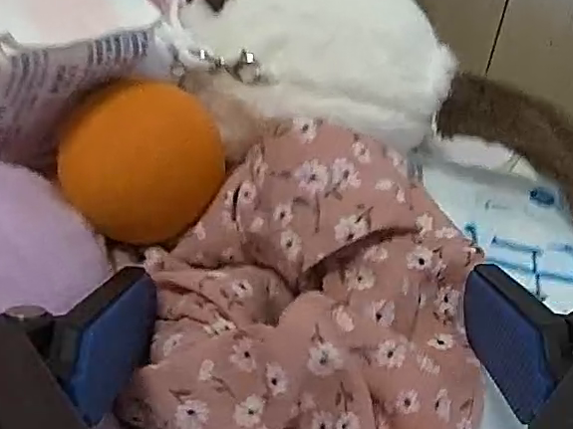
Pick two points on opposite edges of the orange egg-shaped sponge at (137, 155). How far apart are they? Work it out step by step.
Real size ≈ 3.8 cm
Opposite edges: (83, 101), (199, 217)
Size in the image = √((199 − 83)² + (217 − 101)²) = 164 px
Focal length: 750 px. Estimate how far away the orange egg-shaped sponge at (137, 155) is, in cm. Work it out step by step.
Distance from the camera = focal length × real size ÷ size in the image = 750 × 3.8 ÷ 164 = 17.4 cm
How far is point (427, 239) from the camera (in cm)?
14.7
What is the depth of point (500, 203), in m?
0.206
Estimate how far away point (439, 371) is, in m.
0.130
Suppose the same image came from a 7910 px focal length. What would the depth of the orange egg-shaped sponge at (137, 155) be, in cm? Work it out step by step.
Distance from the camera = focal length × real size ÷ size in the image = 7910 × 3.8 ÷ 164 = 183.3 cm
